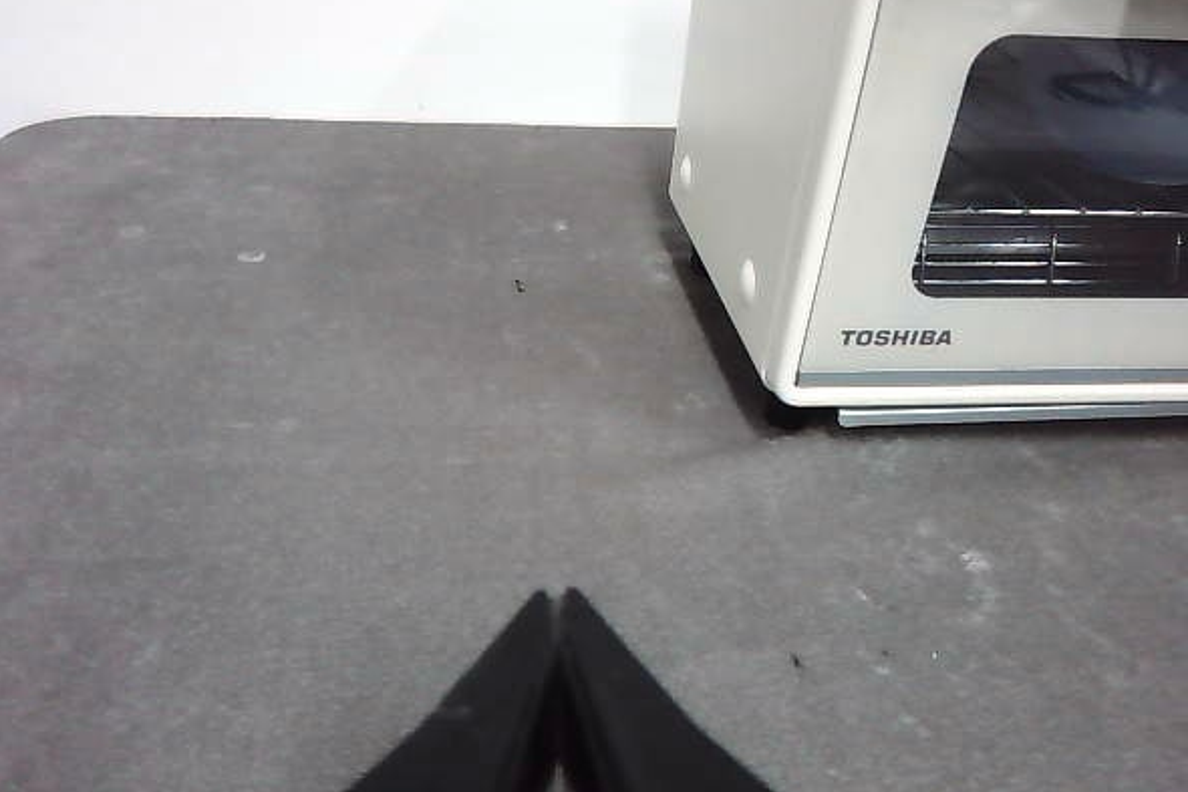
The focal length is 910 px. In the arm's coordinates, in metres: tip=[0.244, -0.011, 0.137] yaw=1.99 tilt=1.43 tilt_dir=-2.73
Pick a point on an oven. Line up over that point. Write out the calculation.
Oven: pixel (786, 152)
Going straight down, the gripper lands: below the picture
Gap right in the picture ~ 0.079 m
Gap up in the picture ~ 0.230 m
Picture right, in the arm's axes = (cos(yaw), sin(yaw)) = (cos(1.99), sin(1.99)) = (-0.407, 0.913)
Picture up, in the arm's axes = (-sin(yaw), cos(yaw)) = (-0.913, -0.407)
Move = gap right * picture right + gap up * picture up = 0.079 * (-0.407, 0.913) + 0.230 * (-0.913, -0.407) = (-0.242, -0.021) m
New position = tip + move = (0.244, -0.011) + (-0.242, -0.021) = (0.002, -0.032) m
Distance to move = sqrt((-0.242)**2 + (-0.021)**2) = 0.243 m
Lined up before moving (within 0.02 m)? 0.243 >= 0.02, so no
